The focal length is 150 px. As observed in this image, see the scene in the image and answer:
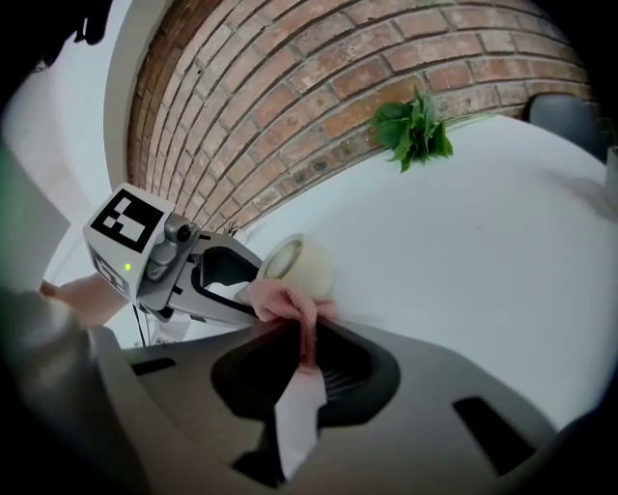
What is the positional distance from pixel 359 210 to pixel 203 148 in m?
0.476

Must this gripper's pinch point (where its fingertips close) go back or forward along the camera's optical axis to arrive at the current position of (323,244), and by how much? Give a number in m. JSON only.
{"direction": "forward", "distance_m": 0.078}

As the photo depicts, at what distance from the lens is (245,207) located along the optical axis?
0.475m

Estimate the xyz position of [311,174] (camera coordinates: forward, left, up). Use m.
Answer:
(0.348, -0.006, 0.177)

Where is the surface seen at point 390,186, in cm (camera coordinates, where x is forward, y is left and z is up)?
(17.7, -11.1, 8.0)

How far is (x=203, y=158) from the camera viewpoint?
0.355 metres

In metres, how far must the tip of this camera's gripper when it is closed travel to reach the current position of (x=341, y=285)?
0.044

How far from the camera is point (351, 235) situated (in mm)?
163

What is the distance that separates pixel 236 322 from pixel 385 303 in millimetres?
133

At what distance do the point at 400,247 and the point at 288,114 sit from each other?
1.108 ft

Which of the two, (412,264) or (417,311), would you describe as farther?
(412,264)

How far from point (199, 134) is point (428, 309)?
0.575 metres

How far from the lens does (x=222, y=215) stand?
1.726ft

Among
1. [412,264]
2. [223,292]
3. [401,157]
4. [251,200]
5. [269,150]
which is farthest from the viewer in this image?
[251,200]

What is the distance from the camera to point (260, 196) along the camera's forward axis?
1.410 ft

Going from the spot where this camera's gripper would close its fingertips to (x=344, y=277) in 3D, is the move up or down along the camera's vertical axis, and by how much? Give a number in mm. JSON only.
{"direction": "up", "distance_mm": 22}

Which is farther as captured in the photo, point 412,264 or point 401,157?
point 401,157

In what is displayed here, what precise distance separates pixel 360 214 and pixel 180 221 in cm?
20.2

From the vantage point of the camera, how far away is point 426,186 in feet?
0.442

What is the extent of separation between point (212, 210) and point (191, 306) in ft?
1.759

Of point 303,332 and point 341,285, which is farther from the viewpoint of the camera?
point 341,285

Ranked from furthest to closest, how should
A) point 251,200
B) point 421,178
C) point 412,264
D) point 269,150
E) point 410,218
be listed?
1. point 251,200
2. point 269,150
3. point 421,178
4. point 410,218
5. point 412,264

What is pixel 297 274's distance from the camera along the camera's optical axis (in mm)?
115

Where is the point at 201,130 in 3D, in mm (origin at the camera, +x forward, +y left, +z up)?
(288, 303, 321)

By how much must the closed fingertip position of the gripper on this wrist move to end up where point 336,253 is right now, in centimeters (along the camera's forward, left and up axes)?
(5.2, -3.7, 4.2)

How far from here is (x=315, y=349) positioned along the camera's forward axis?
9.3 cm

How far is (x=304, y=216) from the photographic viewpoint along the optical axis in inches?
11.06
